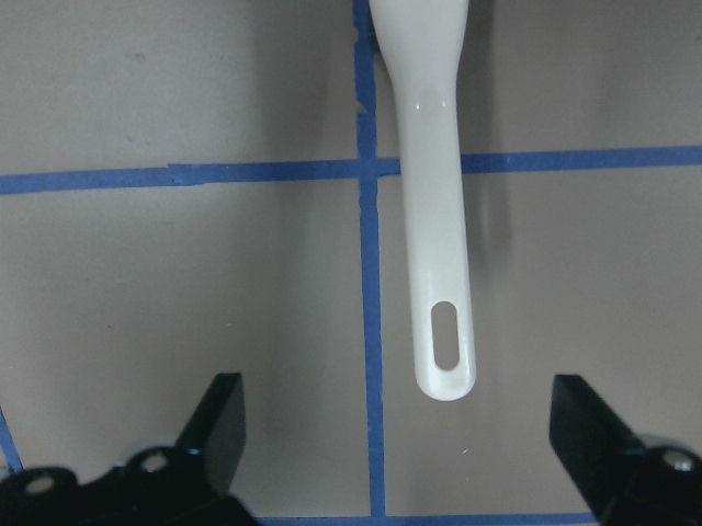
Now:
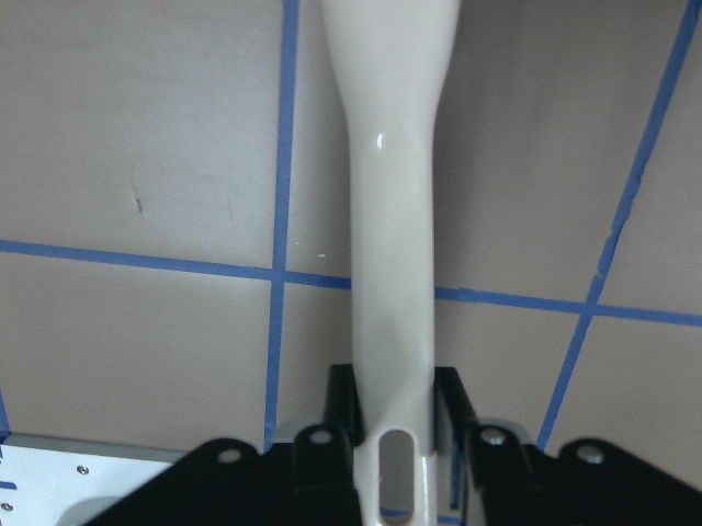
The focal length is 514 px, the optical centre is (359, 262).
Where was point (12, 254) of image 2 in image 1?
out of view
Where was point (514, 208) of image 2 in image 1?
[199, 20]
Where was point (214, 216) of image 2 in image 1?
out of view
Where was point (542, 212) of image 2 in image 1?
[241, 18]
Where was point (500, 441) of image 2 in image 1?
on the gripper
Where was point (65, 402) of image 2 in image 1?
out of view
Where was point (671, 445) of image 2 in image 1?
[568, 372]
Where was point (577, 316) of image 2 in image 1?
[357, 180]
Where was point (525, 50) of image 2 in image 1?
out of view
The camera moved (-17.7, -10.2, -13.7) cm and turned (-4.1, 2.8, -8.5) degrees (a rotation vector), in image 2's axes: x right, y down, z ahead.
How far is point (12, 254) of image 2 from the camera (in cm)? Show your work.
In image 1: out of view, so can't triangulate
Estimated depth: about 38.5 cm
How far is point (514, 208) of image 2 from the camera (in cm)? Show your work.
In image 1: (199, 20)
Lens distortion: small
With the camera's turn undone = (199, 20) rotated by (4.1, -2.8, 8.5) degrees = (207, -55)
Parallax in x = 207 - 514 = -307 px
Pixels from centre = 207 - 359 = -152 px
Depth = (focal length * move right - pixels from centre * move ahead) / parallax = (514 * (-17.7) - (-152) * (-13.7)) / (-307) = (-9097.8 - 2082.4) / (-307) = -11180.2 / (-307) = 36.4 cm
